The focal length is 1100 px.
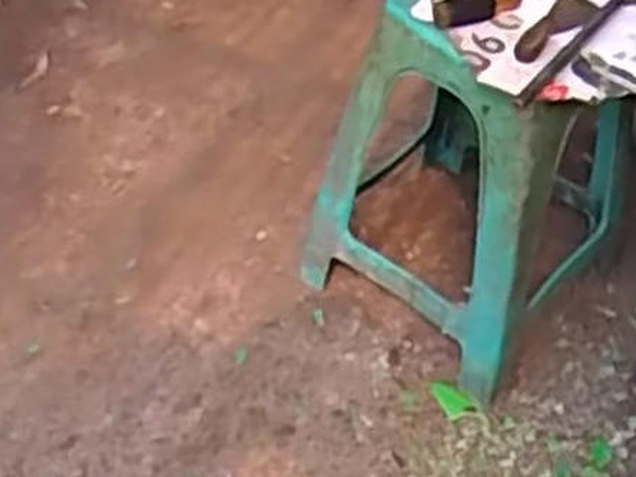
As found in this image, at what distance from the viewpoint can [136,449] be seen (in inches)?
52.69

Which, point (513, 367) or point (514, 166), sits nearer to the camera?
point (514, 166)

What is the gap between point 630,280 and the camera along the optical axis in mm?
1521

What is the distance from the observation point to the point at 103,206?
5.277ft

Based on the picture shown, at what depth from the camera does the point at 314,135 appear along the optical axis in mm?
1727

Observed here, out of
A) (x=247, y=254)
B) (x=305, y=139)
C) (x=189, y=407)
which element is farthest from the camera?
(x=305, y=139)

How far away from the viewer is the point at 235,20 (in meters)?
1.876

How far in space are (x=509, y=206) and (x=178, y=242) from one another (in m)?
0.513

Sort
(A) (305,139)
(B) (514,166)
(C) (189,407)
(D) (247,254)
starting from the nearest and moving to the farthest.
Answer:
1. (B) (514,166)
2. (C) (189,407)
3. (D) (247,254)
4. (A) (305,139)

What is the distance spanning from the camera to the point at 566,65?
1.106 metres

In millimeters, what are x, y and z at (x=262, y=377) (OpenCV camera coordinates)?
(-69, 176, 1408)

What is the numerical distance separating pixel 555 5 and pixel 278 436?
1.982 ft

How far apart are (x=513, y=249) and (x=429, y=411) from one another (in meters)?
0.258

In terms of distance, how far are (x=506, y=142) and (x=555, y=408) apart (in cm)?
41.6

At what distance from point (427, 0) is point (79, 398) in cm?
64.4

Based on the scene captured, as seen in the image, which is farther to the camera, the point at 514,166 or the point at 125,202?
the point at 125,202

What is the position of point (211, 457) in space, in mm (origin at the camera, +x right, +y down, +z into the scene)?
(-126, 259, 1323)

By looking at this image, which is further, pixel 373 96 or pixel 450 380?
pixel 450 380

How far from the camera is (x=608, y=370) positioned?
1.427 m

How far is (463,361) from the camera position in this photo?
1.364 meters

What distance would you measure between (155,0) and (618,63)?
1044 mm

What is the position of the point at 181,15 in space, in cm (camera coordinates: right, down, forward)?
(-23.2, -37.9, 188.1)

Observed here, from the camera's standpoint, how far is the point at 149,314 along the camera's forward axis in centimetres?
147.0
